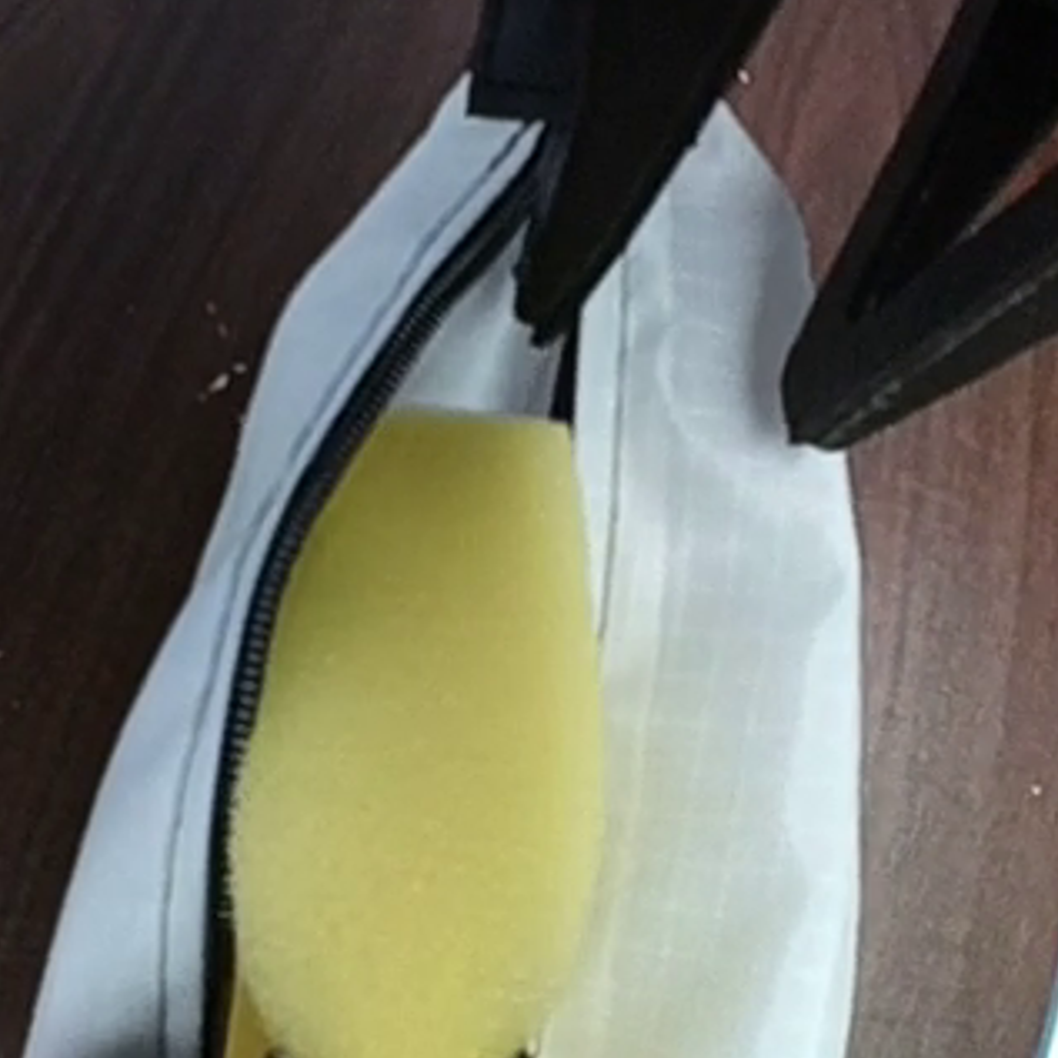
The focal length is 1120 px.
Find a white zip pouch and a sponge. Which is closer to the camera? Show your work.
White zip pouch: pixel (418, 295), depth: about 11.7 cm
Sponge: pixel (418, 779), depth: about 8.0 cm
Compare the depths: 8.0 < 11.7
Closer to the camera: sponge
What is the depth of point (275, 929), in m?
0.074
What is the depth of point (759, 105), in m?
0.263
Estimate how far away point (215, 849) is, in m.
0.084
